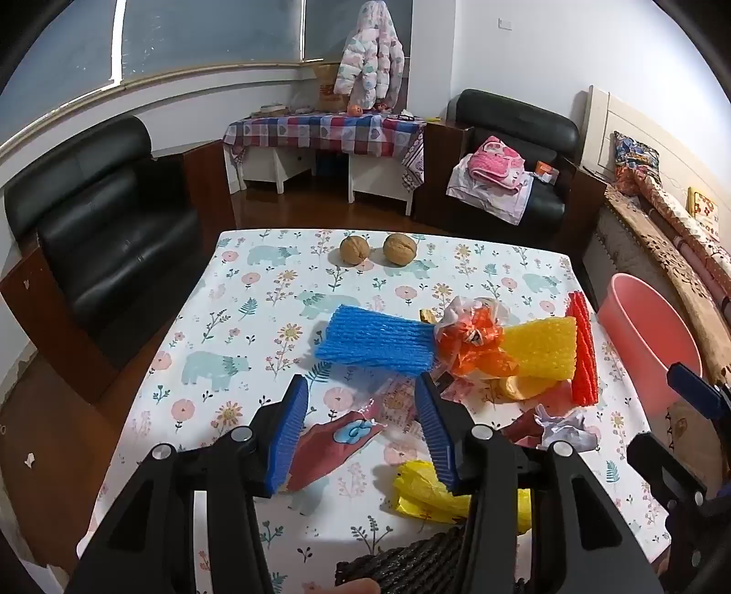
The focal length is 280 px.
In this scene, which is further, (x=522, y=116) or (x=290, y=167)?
(x=290, y=167)

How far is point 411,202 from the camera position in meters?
1.43

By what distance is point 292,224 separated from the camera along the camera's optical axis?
4.692ft

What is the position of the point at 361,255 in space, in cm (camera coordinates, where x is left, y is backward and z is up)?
(0.3, -31.4, 6.0)

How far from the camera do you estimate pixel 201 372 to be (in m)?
0.21

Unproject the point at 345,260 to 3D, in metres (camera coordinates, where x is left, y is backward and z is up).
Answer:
(0.021, -0.323, 0.057)

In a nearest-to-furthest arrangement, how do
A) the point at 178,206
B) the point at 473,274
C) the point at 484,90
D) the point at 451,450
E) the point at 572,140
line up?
the point at 451,450 → the point at 473,274 → the point at 178,206 → the point at 572,140 → the point at 484,90

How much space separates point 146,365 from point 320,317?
2.706 ft

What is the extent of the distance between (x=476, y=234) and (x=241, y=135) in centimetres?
157.6

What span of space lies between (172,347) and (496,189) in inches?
50.45

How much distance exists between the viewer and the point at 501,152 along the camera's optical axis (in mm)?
1160

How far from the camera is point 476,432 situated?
7.4 cm

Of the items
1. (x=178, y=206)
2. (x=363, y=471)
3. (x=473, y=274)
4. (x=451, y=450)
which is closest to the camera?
(x=451, y=450)

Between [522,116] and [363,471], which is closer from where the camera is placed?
[363,471]

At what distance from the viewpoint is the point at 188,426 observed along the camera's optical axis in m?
0.17

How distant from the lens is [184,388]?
0.652 ft

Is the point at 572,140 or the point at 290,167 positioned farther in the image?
the point at 290,167

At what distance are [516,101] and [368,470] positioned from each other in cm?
199.1

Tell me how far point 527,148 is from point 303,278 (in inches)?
64.76

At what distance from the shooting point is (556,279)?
0.33 m

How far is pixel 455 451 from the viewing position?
7.1 cm

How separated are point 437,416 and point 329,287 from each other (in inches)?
8.95

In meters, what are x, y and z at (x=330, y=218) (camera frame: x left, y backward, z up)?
(0.181, -1.474, 0.497)
